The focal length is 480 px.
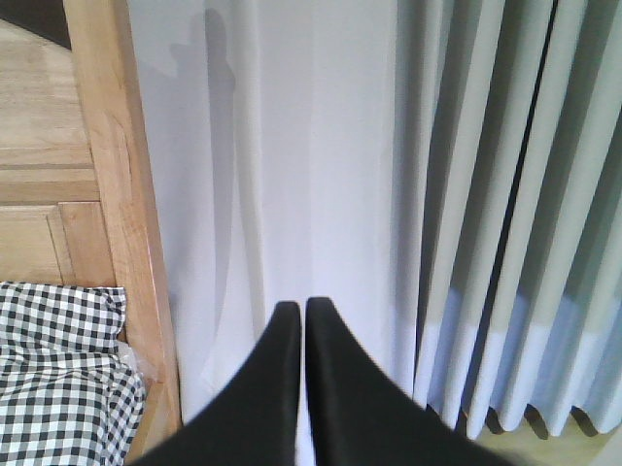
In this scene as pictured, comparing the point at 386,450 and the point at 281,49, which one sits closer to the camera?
the point at 386,450

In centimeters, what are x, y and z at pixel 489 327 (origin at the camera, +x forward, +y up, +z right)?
(105.8, -25.0, 40.8)

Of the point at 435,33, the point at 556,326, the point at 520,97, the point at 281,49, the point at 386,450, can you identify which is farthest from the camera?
the point at 556,326

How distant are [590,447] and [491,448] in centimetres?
25.2

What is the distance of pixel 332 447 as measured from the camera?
0.213 feet

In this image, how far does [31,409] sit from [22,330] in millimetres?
154

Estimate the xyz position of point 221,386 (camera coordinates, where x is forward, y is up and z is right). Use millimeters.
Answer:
(919, -331, -153)

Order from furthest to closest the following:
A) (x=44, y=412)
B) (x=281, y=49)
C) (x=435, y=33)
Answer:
(x=435, y=33)
(x=281, y=49)
(x=44, y=412)

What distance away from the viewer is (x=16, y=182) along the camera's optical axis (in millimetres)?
703

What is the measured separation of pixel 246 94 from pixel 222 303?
390mm

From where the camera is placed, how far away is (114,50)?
0.616 meters

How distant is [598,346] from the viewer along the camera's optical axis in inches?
45.34

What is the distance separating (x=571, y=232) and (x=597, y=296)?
0.173 m

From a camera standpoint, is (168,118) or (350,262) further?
(350,262)

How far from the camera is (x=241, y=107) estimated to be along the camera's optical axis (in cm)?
75.2

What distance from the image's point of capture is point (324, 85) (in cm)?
77.4

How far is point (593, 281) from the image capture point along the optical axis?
1.038m

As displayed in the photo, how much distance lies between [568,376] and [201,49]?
3.540 ft

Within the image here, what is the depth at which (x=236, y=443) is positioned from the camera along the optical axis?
0.206ft

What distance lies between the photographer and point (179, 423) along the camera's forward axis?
2.997 feet

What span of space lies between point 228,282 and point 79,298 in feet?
0.815

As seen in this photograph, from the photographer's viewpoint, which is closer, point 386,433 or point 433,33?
point 386,433

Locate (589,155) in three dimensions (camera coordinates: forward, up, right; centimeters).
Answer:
(91.3, 10.7, 53.8)
